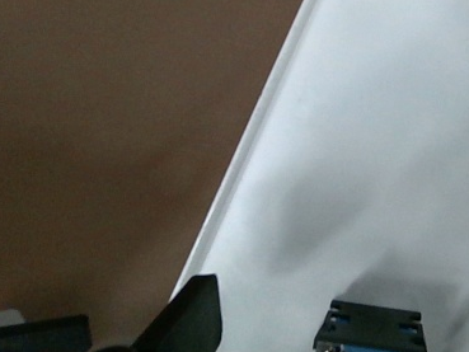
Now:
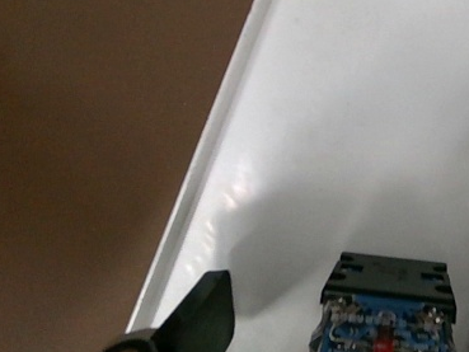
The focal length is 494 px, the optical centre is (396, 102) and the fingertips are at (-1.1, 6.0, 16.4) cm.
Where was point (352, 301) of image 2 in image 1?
[340, 350]
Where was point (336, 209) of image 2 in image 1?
[327, 264]
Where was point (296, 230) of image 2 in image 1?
[292, 280]
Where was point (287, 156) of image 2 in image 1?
[286, 216]
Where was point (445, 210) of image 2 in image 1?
[420, 269]
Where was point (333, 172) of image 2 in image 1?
[325, 231]
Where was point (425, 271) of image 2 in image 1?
[402, 321]
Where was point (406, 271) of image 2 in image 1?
[386, 322]
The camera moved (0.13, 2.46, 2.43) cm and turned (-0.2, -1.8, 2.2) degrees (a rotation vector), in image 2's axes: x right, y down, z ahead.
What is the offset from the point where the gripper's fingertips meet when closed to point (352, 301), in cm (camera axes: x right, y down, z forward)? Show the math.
Match in image 1: (340, 350)
Lens distortion: small
Corrected for the turn = (340, 350) rotated by (0.2, 1.8, -2.2) degrees = (365, 349)
Disparity in y = 349 - 301 = 48 px
Pixels from centre = 349 - 102 = 247 px
Depth = (focal length * move down - pixels from centre * move ahead) / disparity = (494 * 2.46 - 247 * 2.43) / 48 = (1215.24 - 600.21) / 48 = 615.03 / 48 = 12.8 cm
Right of the camera = (x - centre x) * depth / focal length = (352 - 396) * 12.8 / 494 = -1.1 cm
Down from the camera = (y - centre y) * depth / focal length = (301 - 102) * 12.8 / 494 = 5.2 cm
From the fingertips = (right, down, depth) - fingertips = (-1.1, 5.2, 12.8) - (-1.1, 6.0, 16.4) = (0.0, -0.8, -3.6) cm
Between the fingers? maybe
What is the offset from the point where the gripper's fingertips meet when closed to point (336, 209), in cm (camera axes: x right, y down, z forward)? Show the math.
Match in image 1: (327, 264)
Lens distortion: small
Corrected for the turn = (327, 264) rotated by (0.2, 1.8, -2.2) degrees = (349, 264)
Disparity in y = 264 - 209 = 55 px
Pixels from centre = 264 - 102 = 162 px
Depth = (focal length * move down - pixels from centre * move ahead) / disparity = (494 * 2.46 - 162 * 2.43) / 55 = (1215.24 - 393.66) / 55 = 821.58 / 55 = 14.9 cm
Right of the camera = (x - centre x) * depth / focal length = (336 - 396) * 14.9 / 494 = -1.8 cm
Down from the camera = (y - centre y) * depth / focal length = (209 - 102) * 14.9 / 494 = 3.2 cm
From the fingertips = (right, down, depth) - fingertips = (-1.8, 3.2, 14.9) - (-1.1, 6.0, 16.4) = (-0.7, -2.8, -1.5) cm
Between the fingers? no
